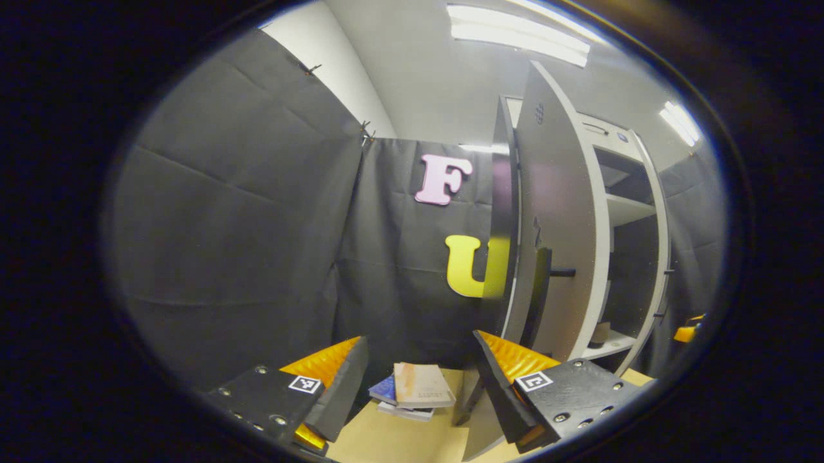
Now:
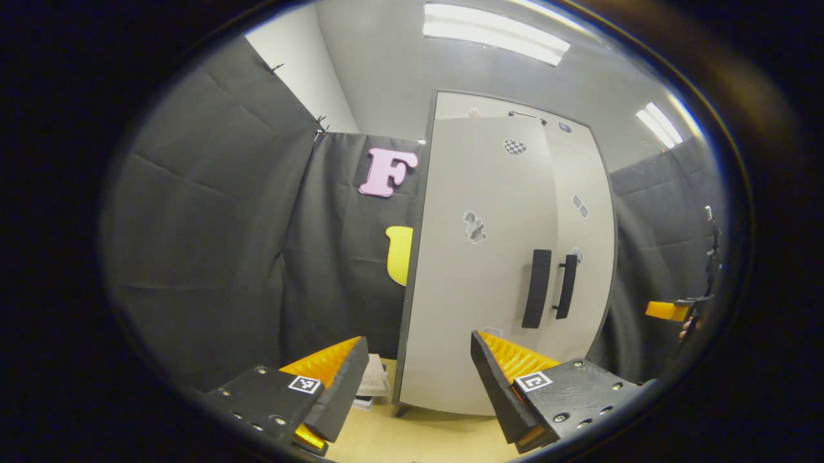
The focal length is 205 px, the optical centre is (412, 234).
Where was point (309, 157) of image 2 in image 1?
[360, 163]
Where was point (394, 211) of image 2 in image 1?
[453, 220]
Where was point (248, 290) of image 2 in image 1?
[299, 303]
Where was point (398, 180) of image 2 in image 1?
[454, 187]
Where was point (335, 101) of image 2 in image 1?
[372, 105]
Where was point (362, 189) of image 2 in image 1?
[418, 197]
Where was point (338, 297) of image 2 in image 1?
[396, 308]
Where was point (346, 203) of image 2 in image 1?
[402, 211]
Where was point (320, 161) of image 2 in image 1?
[371, 167]
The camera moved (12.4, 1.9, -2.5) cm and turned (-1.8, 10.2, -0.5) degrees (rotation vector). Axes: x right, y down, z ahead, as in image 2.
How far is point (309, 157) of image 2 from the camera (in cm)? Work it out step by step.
Same point in image 1: (360, 163)
Lens distortion: too large to triangulate
Depth ≈ 104.6 cm
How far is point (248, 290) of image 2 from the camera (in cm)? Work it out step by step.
Same point in image 1: (299, 303)
Lens distortion: too large to triangulate
Depth ≈ 62.8 cm
